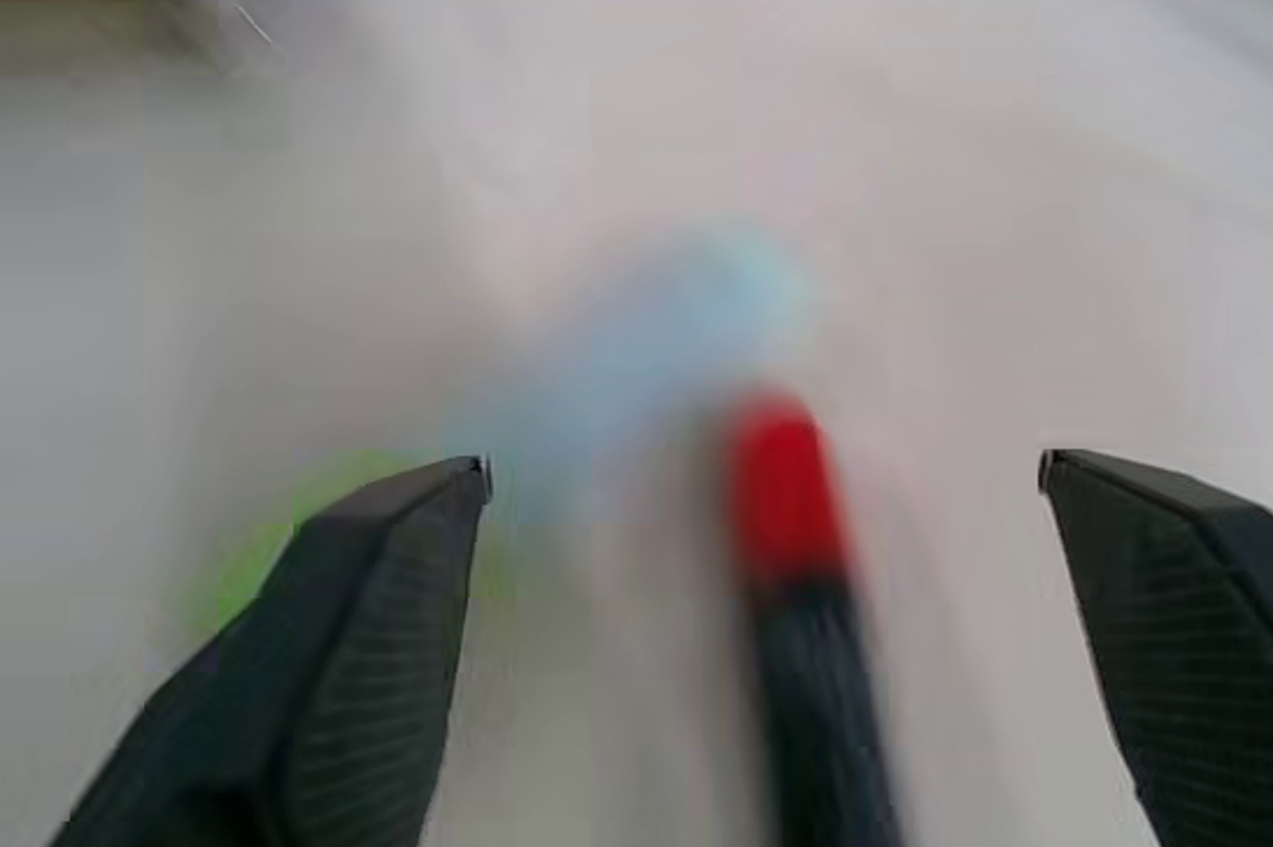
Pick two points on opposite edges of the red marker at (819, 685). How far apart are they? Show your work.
True size ≈ 1.7 cm
Edges: (759, 694), (867, 679)
Size in the image = √((867 - 759)² + (694 - 679)²) = 109 px
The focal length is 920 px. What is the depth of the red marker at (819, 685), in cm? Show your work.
Depth = focal length · true size / size in the image = 920 · 1.7 / 109 = 14.3 cm
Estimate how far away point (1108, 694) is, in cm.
8.8
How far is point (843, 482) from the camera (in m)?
0.16
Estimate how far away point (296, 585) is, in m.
0.07
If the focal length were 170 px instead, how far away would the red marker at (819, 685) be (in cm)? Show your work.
Depth = focal length · true size / size in the image = 170 · 1.7 / 109 = 2.7 cm
